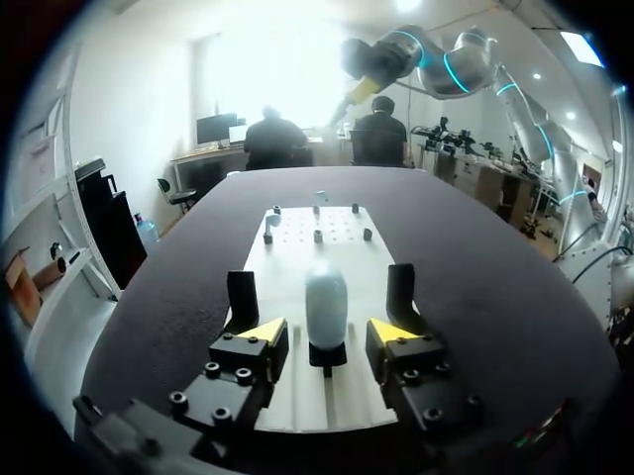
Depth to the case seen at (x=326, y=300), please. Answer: 10.0 cm
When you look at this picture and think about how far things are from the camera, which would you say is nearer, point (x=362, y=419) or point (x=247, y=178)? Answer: point (x=362, y=419)
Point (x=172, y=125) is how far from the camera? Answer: 169.3 cm
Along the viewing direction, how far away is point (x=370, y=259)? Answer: 21.8 cm
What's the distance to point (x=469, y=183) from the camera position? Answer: 143.5 cm
